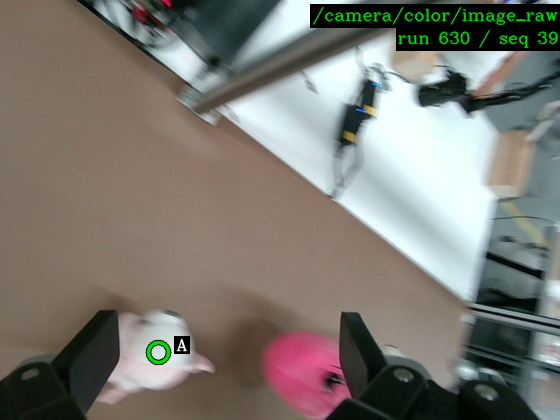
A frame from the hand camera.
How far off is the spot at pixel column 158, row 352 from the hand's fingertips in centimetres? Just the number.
41.5
